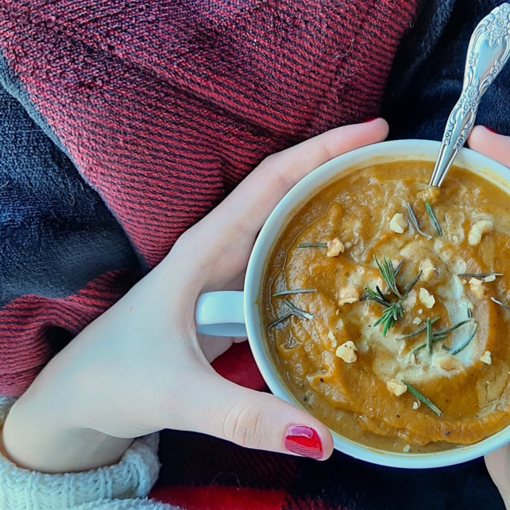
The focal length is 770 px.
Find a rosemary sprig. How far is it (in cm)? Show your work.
Pixel: (383, 299)
Edge pixels: (384, 336), (390, 260)
Apparent size = √((390 − 384)² + (336 − 260)²) = 76 px
Actual size ≈ 2.8 cm
Depth = focal length × actual size / apparent size = 770 × 2.8 / 76 = 28.4 cm
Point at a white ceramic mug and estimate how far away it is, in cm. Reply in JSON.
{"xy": [251, 326], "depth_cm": 28.6}
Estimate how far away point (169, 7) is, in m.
0.30
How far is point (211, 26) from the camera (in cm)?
30.0
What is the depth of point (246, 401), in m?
0.28
